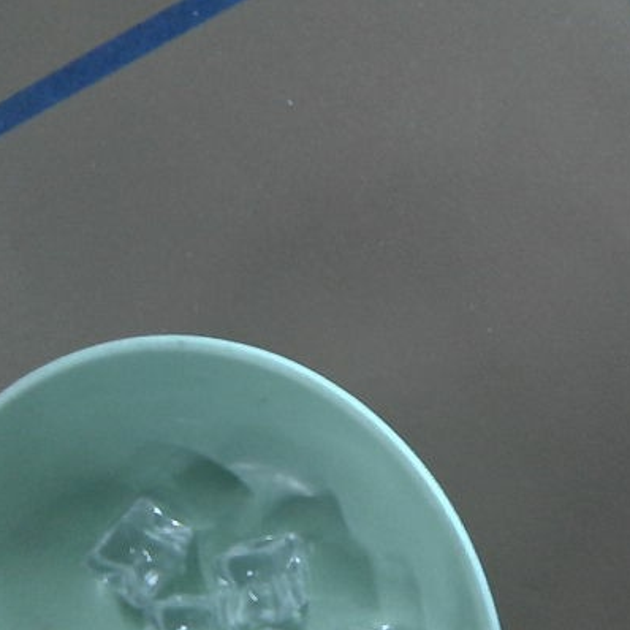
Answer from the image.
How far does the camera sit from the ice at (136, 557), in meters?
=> 0.189 meters
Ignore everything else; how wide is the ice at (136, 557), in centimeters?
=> 2.4 centimeters
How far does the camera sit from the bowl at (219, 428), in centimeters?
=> 16.9 centimeters
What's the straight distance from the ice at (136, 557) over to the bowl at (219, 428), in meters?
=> 0.049 meters
